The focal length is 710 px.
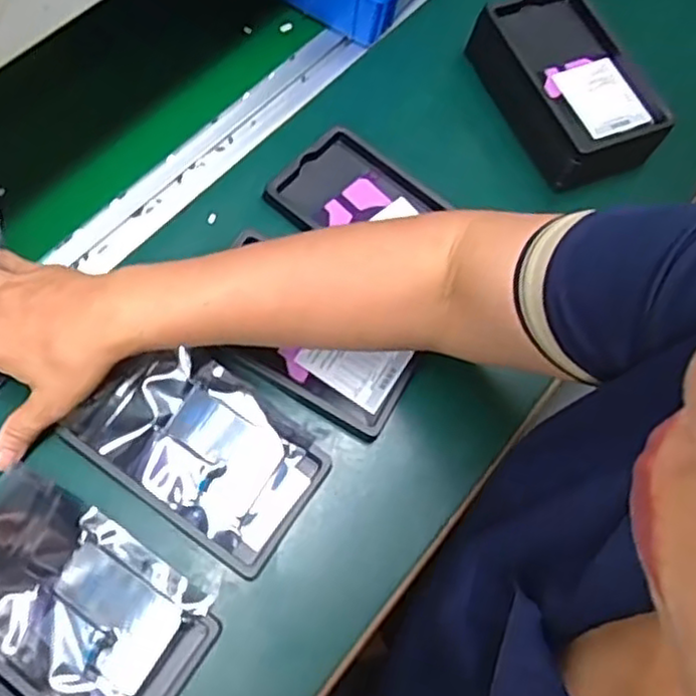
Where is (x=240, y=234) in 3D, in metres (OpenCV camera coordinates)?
(-0.081, -0.085, 0.522)

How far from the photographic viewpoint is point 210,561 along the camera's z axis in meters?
0.446

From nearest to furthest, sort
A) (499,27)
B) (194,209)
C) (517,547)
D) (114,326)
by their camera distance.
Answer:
(517,547), (114,326), (194,209), (499,27)

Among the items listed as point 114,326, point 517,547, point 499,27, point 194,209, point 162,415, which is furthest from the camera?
point 499,27

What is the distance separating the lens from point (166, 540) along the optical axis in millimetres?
447

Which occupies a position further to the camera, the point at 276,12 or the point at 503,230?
the point at 276,12

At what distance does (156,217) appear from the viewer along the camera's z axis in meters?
0.537

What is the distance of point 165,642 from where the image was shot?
16.50 inches

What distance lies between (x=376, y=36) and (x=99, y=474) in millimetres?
430

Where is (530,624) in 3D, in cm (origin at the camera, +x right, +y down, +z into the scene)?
(7.2, 10.8, 29.0)

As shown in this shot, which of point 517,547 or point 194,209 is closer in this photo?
point 517,547

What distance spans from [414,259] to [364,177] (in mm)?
176

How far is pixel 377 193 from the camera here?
55.8cm

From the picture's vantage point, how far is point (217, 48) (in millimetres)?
613

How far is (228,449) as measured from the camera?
1.522ft

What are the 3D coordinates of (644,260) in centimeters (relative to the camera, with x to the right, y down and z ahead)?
(13.5, -4.1, 33.2)

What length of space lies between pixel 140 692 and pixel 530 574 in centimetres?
24.6

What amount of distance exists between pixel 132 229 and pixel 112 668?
0.303 meters

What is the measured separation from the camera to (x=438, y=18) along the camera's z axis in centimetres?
65.3

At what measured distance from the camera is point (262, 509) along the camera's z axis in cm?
46.1

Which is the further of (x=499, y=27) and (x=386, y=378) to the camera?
(x=499, y=27)

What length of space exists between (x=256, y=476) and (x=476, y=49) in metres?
0.405

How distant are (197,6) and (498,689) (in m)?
0.560
